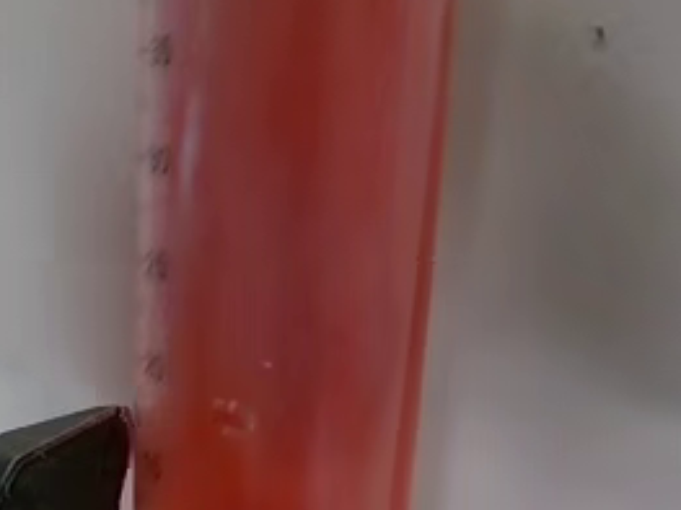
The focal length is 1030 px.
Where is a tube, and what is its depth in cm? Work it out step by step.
Location: (299, 234)
Endpoints: (142, 231), (433, 256)
Span in the image = √((433 − 142)² + (256 − 231)²) = 292 px
Real span ≈ 2.6 cm
Depth = focal length × real span / span in the image = 1030 × 2.6 / 292 = 9.2 cm
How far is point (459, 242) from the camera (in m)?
0.103
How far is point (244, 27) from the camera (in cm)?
8.0
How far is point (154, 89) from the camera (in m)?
0.086
